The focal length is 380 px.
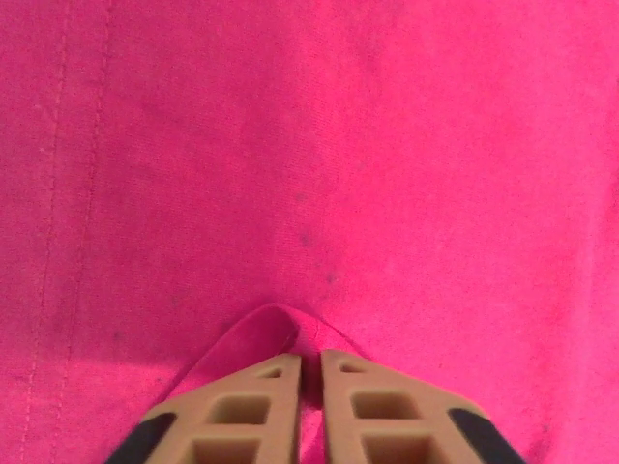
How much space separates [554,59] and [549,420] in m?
0.111

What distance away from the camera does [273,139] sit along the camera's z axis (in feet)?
0.276

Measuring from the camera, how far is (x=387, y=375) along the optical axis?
7.6cm

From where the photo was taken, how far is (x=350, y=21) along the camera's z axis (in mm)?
81

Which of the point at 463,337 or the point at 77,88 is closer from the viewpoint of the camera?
the point at 77,88

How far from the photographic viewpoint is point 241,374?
7.8 cm

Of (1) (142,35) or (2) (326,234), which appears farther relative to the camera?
(2) (326,234)

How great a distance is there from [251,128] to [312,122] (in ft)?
0.045

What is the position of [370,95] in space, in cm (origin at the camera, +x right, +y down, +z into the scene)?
(1.5, -3.1, 8.6)

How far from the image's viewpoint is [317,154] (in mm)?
87

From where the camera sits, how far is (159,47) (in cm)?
7.4

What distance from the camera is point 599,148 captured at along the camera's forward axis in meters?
0.109

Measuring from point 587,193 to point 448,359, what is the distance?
0.065m

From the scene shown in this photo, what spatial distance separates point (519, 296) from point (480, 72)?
0.066 meters

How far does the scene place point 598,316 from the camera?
122 mm

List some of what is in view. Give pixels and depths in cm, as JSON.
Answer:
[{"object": "red cloth", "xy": [339, 145], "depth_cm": 8.8}]

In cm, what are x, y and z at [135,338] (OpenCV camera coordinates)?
(-4.1, 2.6, 9.0)
